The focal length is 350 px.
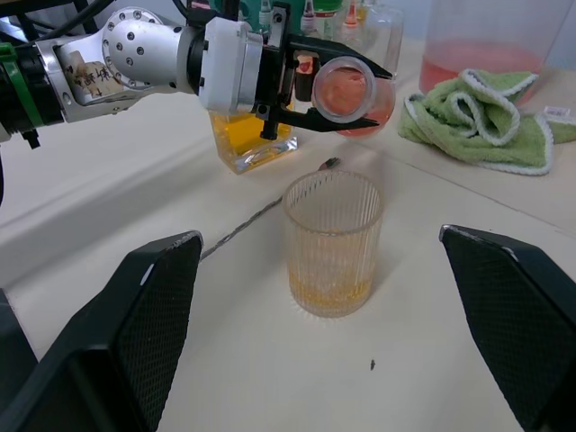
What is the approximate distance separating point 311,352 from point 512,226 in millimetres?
232

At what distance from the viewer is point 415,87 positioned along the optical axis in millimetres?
582

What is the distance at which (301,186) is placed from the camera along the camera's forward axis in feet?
0.84

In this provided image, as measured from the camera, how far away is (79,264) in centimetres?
32.4

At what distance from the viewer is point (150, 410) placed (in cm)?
6.6

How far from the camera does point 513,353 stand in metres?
0.07

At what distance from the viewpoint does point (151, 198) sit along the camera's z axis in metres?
0.39

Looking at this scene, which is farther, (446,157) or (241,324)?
(446,157)

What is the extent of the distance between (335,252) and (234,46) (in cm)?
14.7

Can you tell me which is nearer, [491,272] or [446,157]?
[491,272]

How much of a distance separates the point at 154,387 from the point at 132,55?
25.0cm

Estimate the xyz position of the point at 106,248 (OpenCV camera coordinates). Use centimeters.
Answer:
(-17.4, 3.5, 33.7)

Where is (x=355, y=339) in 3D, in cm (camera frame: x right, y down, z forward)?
(5.0, 9.5, 26.2)

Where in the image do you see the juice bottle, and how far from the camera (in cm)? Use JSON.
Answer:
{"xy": [346, 90], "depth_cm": 23.9}

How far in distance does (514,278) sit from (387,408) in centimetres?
19.1

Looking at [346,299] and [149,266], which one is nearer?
[149,266]

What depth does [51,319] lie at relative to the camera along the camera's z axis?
28.0 centimetres

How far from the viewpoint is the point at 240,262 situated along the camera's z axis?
1.052ft
